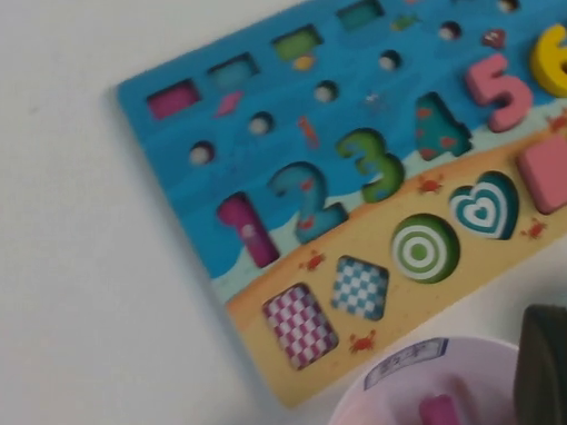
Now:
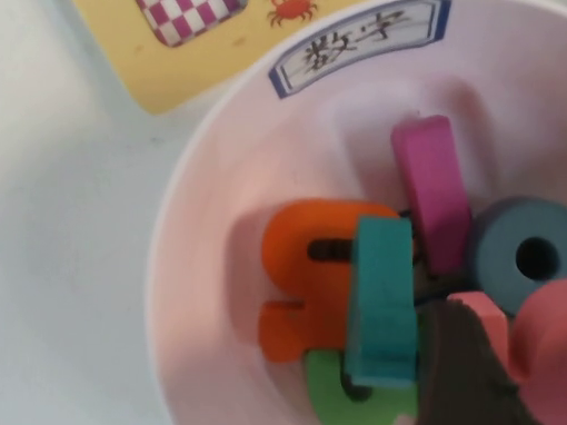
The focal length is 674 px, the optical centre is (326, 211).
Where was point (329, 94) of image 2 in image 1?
[385, 387]
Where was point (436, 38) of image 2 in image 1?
[441, 354]
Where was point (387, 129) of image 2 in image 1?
[416, 404]
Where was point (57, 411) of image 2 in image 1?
out of view
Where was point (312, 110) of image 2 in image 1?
[377, 397]
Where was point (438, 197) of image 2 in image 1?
out of view
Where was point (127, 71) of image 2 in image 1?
[275, 382]
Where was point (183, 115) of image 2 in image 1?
[304, 405]
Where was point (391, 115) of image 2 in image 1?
[419, 397]
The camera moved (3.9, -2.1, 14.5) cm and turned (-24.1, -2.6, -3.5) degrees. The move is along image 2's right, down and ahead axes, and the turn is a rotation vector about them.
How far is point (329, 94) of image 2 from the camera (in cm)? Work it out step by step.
In image 1: (385, 387)
Lens distortion: small
Without the rotation = (385, 387) rotated by (24.1, 2.6, 3.5) degrees = (413, 103)
Shift in x = 413 − 329 = 84 px
Pixels from centre = 413 − 326 = 87 px
Depth = (focal length × move right − pixels from centre × move ahead) / shift = (674 × 3.9 − 87 × 14.5) / 84 = (2628.6 − 1261.5) / 84 = 1367.1 / 84 = 16.3 cm
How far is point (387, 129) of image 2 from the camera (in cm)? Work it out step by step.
In image 1: (416, 404)
Lens distortion: small
Without the rotation = (416, 404) rotated by (24.1, 2.6, 3.5) degrees = (441, 121)
Shift in x = 441 − 387 = 54 px
Pixels from centre = 441 − 326 = 115 px
Depth = (focal length × move right − pixels from centre × move ahead) / shift = (674 × 3.9 − 115 × 14.5) / 54 = (2628.6 − 1667.5) / 54 = 961.1 / 54 = 17.8 cm
